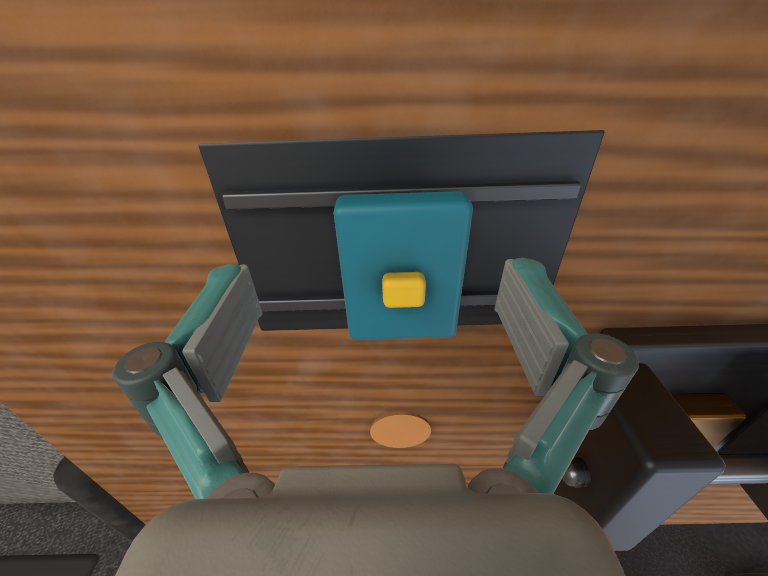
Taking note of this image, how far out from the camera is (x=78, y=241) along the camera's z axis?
28.0 centimetres

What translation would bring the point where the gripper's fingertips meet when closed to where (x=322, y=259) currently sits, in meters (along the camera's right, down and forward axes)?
(-0.050, -0.023, 0.155)

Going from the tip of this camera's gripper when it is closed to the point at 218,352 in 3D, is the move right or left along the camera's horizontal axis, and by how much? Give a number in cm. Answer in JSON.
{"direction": "left", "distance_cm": 4.9}

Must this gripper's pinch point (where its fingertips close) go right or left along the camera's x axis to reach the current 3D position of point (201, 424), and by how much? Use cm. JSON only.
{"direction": "left", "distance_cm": 3.8}

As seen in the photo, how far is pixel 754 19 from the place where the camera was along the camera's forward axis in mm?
197

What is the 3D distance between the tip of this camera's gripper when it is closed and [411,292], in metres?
0.101

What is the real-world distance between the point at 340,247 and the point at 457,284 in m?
0.089

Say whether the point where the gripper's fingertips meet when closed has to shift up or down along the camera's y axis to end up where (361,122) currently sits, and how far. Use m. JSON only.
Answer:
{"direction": "up", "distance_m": 0.109}

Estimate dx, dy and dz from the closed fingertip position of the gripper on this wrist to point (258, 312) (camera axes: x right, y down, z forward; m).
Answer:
(-0.048, 0.011, 0.001)

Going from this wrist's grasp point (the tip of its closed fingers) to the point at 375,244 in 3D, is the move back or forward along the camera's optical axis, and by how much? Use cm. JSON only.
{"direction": "forward", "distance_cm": 9.3}

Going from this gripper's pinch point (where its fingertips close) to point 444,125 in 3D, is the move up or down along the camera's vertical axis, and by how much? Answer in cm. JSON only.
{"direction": "up", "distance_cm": 10.8}

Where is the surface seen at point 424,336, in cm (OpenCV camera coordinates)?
(3.3, 4.0, 28.2)

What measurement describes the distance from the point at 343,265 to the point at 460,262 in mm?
82

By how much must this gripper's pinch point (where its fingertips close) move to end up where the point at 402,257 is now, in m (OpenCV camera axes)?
(0.015, -0.020, 0.099)

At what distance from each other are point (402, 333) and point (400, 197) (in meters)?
0.111

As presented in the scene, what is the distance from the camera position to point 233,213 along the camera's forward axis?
265 millimetres

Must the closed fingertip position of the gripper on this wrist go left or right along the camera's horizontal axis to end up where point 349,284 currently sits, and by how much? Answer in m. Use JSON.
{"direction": "left", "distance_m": 0.022}

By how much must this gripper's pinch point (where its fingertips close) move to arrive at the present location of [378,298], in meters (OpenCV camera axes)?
(-0.002, 0.009, 0.121)

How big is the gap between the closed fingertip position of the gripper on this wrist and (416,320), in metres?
0.140

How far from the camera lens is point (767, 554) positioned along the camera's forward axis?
4.864 feet
